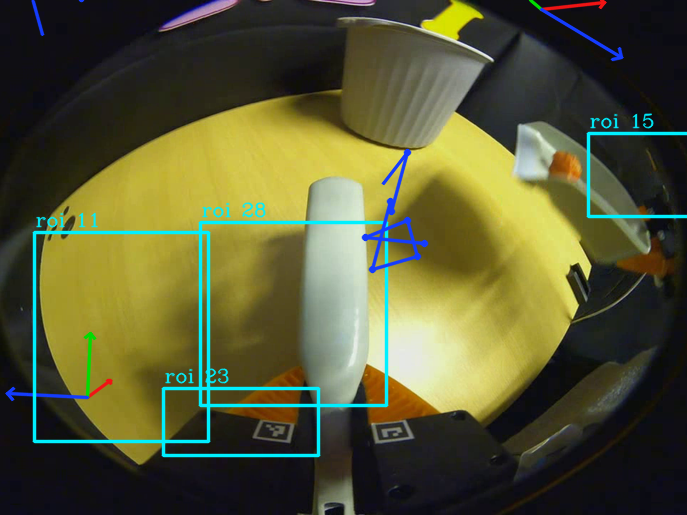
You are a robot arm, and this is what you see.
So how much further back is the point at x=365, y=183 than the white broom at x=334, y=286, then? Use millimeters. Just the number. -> 172
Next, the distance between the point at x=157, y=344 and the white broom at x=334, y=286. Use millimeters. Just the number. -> 214
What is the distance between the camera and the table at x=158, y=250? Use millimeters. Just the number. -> 198
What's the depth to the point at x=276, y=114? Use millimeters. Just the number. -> 337
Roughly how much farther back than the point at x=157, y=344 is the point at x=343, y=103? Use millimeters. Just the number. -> 140
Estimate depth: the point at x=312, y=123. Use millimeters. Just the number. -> 332
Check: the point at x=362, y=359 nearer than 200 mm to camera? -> Yep.
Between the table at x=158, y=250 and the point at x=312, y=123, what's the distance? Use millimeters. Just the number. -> 329
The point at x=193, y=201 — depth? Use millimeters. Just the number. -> 231
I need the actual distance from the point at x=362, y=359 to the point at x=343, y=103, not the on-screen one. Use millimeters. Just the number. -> 405
